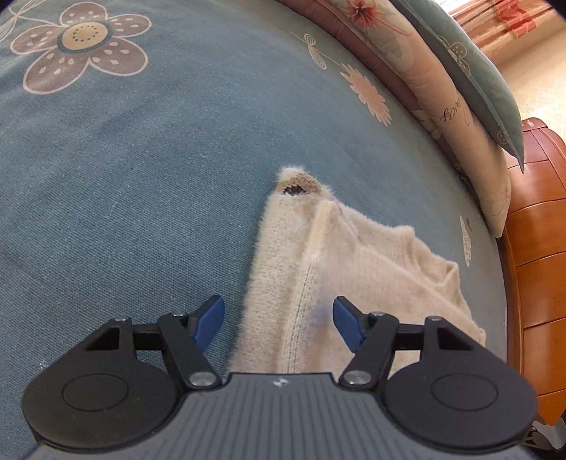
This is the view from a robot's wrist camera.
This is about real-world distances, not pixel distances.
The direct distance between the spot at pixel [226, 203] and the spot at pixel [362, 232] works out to 134mm.
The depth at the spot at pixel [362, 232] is 243mm.
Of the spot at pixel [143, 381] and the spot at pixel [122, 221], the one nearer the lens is the spot at pixel [143, 381].
